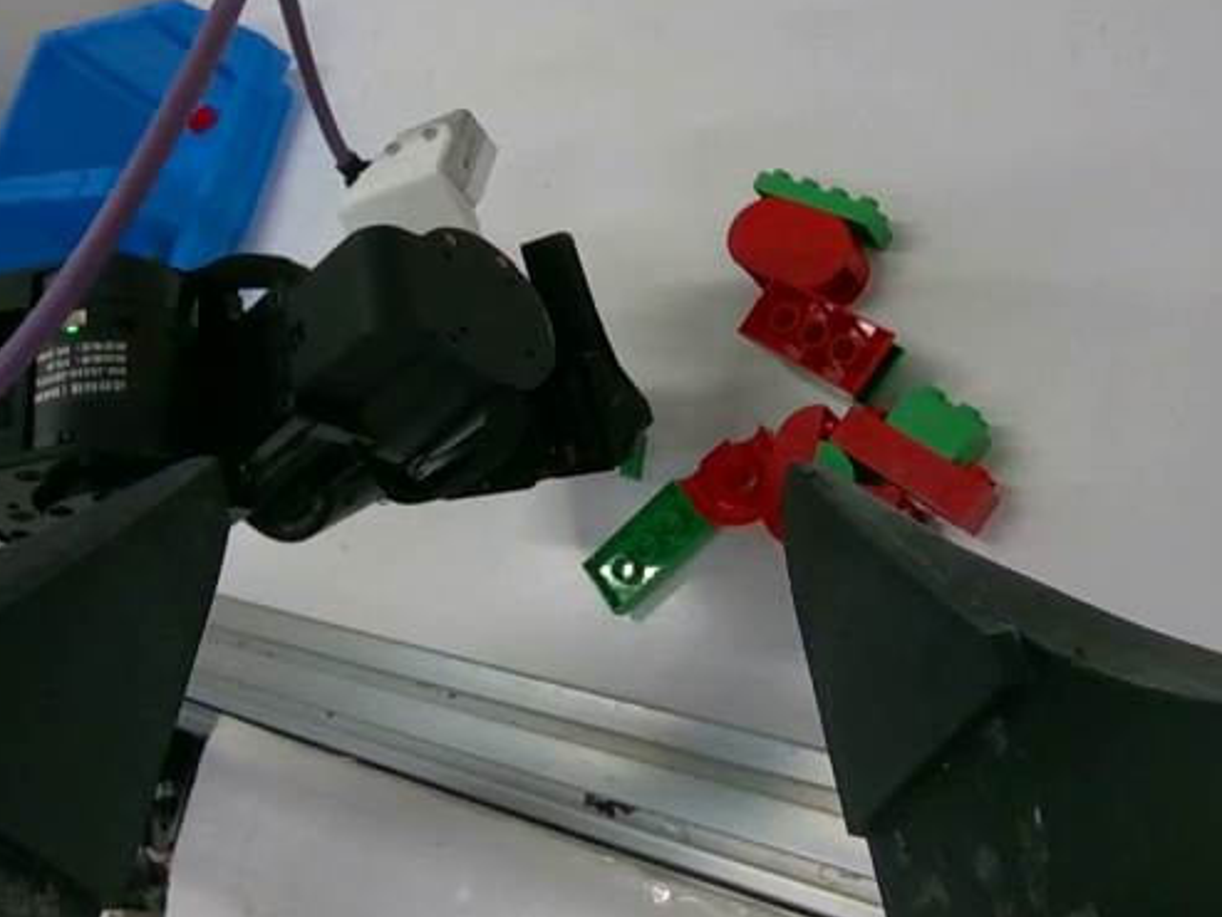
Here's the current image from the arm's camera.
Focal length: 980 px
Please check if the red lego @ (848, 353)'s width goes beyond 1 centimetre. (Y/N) Y
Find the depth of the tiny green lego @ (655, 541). 46.2 centimetres
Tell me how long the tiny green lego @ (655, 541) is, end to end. 6.0 centimetres
